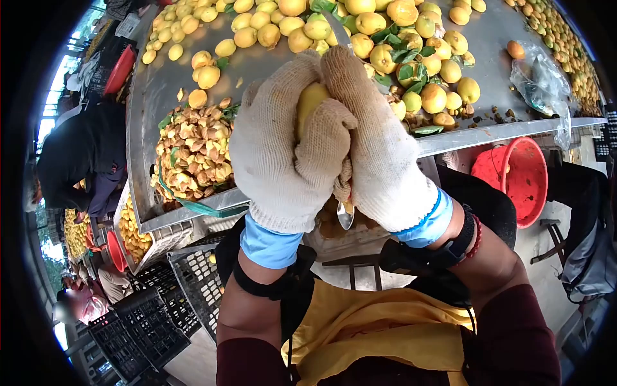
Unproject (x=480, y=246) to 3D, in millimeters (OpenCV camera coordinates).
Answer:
(155, 49, 150)

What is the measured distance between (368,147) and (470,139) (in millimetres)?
225

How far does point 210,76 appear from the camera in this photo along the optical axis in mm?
303

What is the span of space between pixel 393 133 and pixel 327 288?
34.0cm

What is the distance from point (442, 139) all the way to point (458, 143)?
0.091ft

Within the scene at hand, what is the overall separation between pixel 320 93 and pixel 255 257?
0.152m

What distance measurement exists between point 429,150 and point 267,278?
0.835 feet

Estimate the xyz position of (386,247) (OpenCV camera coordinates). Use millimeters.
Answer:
(64, 53, 199)

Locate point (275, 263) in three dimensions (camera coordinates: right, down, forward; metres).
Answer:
(-0.048, 0.063, 0.177)

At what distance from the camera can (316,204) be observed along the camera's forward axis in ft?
0.497

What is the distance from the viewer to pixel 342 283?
2.544 ft

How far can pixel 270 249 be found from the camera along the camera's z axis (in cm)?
16.9

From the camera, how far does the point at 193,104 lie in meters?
0.317

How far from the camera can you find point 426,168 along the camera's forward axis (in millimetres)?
444

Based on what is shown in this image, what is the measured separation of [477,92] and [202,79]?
525mm

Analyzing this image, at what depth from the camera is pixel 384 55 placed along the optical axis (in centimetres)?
23.8

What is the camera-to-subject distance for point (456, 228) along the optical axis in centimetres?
14.7

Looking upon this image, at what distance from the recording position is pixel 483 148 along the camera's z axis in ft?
2.166
